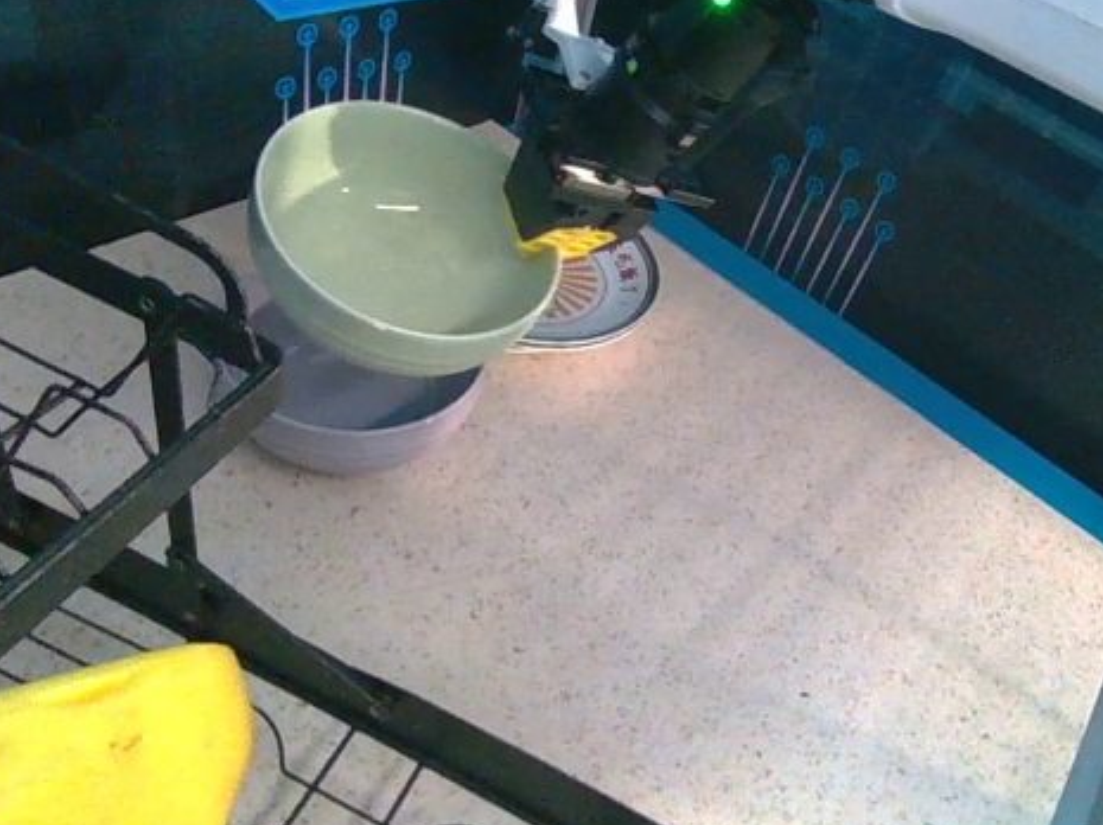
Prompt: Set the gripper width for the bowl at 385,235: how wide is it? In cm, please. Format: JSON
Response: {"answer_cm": 15.4}

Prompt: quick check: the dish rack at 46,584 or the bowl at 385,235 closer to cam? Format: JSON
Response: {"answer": "dish rack"}

